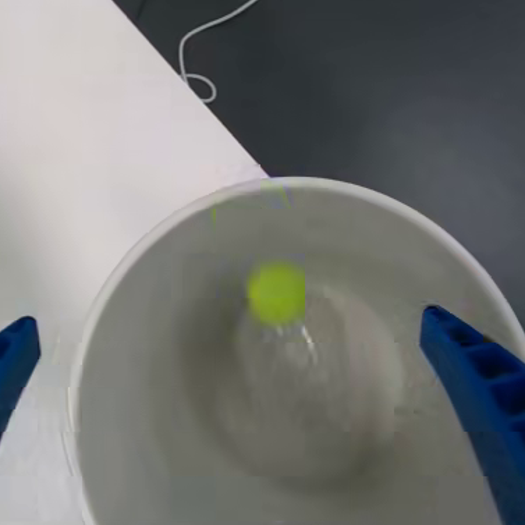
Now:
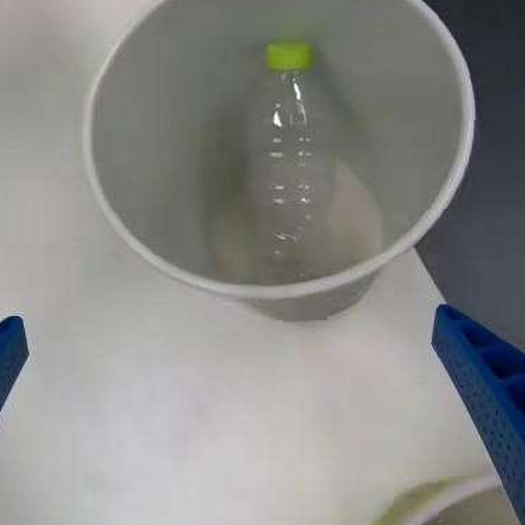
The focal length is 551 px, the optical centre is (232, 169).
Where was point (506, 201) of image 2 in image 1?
[453, 169]
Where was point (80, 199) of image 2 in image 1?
[52, 392]
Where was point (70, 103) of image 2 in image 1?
[6, 276]
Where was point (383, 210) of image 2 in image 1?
[384, 331]
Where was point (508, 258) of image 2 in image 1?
[469, 226]
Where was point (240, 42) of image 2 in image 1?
[204, 255]
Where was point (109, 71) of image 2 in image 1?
[74, 391]
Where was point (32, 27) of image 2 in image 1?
out of view
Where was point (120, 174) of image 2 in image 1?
[122, 496]
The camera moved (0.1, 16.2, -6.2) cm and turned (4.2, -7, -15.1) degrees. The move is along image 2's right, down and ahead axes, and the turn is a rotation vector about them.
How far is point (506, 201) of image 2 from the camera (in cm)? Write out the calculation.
Match in image 1: (453, 169)
Lens distortion: small
Corrected for the turn = (453, 169) rotated by (-4.2, 7, 15.1) degrees = (523, 281)
Disparity in y = 281 - 201 = 80 px
Pixels from centre = 281 - 169 = 112 px
Depth = (focal length * move down - pixels from centre * move ahead) / disparity = (551 * 16.2 - 112 * (-6.2)) / 80 = (8926.2 - (-694.4)) / 80 = 9620.6 / 80 = 120.3 cm
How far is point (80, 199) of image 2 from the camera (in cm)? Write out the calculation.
Match in image 1: (52, 392)
Lens distortion: small
Corrected for the turn = (52, 392) rotated by (-4.2, 7, 15.1) degrees = (63, 384)
Disparity in y = 384 - 199 = 185 px
Pixels from centre = 384 - 169 = 215 px
Depth = (focal length * move down - pixels from centre * move ahead) / disparity = (551 * 16.2 - 215 * (-6.2)) / 185 = (8926.2 - (-1333)) / 185 = 10259.2 / 185 = 55.5 cm
